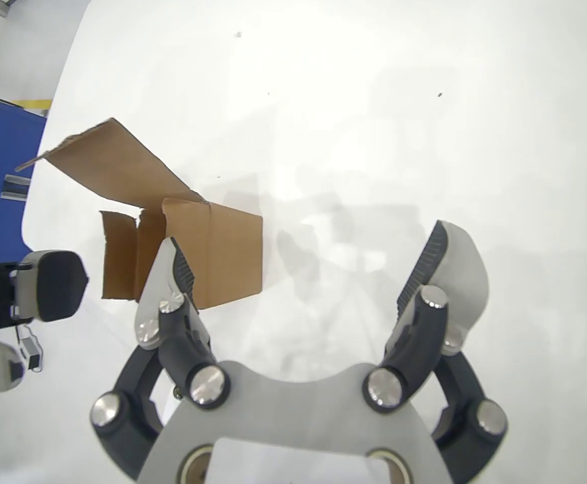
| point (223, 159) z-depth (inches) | 10.9 |
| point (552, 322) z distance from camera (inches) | 6.4 |
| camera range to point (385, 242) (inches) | 8.2 |
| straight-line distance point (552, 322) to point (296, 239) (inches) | 7.9 |
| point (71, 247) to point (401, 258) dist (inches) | 20.5 |
